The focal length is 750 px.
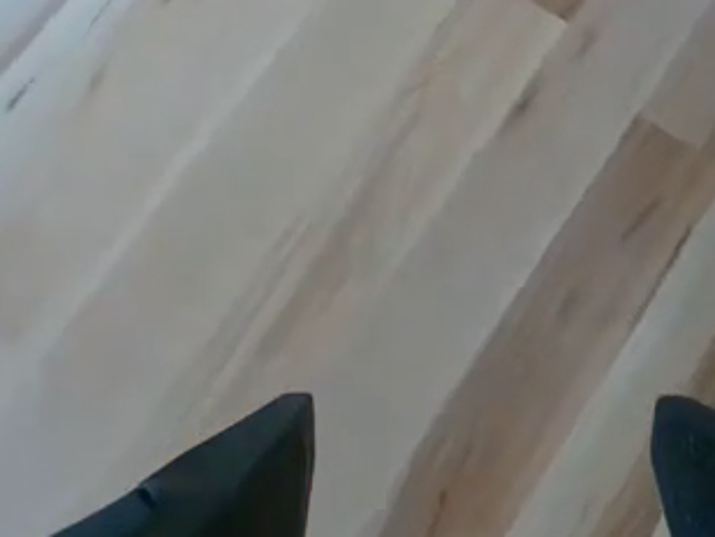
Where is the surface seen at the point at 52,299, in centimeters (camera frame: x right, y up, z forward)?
(-11.6, -1.2, 29.9)

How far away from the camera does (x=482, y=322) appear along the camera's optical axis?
0.285m

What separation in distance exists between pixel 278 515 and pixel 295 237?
21.5 cm

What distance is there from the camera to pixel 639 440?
26.9 centimetres

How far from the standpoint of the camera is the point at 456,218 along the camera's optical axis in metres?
0.296

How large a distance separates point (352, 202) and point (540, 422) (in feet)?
0.367

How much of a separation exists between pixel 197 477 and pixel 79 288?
0.239m

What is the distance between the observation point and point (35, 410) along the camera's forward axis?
0.947 feet

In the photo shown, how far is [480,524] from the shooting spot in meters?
0.266

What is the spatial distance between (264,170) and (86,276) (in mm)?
80

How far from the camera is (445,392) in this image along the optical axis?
279mm

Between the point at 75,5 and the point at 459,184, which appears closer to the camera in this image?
the point at 459,184

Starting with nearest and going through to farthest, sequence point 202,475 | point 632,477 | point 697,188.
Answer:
point 202,475, point 632,477, point 697,188

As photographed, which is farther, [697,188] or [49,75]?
[49,75]

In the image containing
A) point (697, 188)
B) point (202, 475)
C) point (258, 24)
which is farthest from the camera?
point (258, 24)

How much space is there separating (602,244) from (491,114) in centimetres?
6.9

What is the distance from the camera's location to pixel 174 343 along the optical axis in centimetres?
29.1

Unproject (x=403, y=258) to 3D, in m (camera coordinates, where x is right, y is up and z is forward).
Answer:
(0.019, 0.004, 0.293)

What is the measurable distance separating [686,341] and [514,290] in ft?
0.226

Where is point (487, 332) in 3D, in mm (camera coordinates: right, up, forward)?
(50, -24, 284)

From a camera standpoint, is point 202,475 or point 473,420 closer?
point 202,475

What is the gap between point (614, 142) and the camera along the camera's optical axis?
0.299m

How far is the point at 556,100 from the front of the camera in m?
0.305
